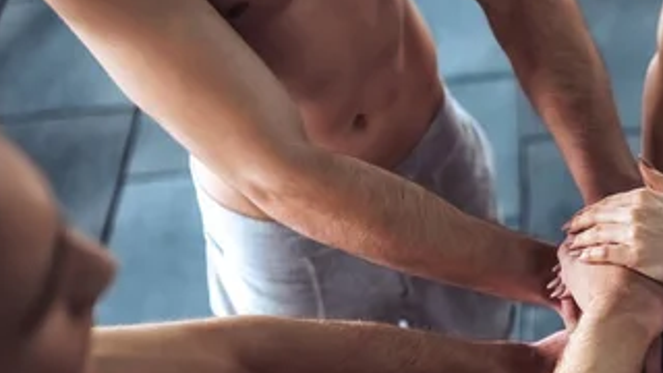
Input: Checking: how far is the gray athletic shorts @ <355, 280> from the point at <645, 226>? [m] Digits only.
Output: 0.44
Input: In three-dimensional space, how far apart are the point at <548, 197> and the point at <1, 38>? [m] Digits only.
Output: 1.29
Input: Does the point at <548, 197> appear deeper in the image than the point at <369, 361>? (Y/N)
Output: Y
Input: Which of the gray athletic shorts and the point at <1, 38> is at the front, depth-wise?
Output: gray athletic shorts
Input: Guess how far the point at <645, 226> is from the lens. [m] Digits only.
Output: 2.18
